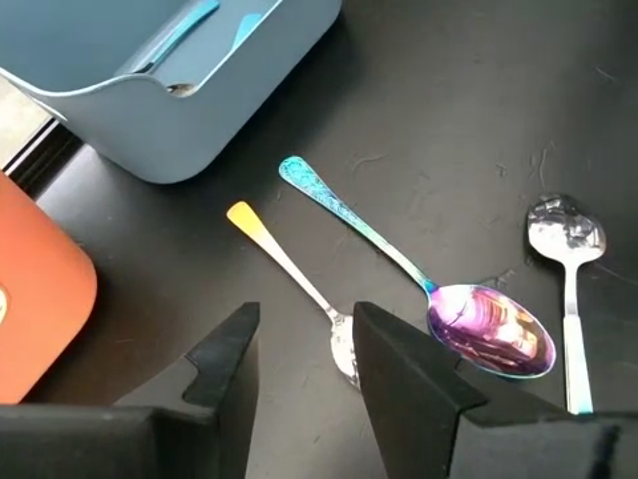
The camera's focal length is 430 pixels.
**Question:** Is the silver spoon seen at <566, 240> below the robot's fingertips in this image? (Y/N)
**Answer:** N

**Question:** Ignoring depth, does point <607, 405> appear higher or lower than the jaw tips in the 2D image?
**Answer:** lower

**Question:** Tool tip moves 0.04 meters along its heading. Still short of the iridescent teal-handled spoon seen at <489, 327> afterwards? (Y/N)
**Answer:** Y

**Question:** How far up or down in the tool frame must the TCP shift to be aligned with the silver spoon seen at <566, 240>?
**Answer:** down by 0.024 meters

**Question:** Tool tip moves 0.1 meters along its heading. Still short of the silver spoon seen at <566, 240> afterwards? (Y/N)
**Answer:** Y

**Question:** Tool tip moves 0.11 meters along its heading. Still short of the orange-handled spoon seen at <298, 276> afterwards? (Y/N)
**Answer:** Y

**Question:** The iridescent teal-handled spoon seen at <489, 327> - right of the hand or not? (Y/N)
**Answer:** Y

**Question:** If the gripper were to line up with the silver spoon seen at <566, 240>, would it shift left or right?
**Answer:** right

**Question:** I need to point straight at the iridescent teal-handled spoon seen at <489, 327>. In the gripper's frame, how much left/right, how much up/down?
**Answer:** right by 0.099 meters, down by 0.055 meters

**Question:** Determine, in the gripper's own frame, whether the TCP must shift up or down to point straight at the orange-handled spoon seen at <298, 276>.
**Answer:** down

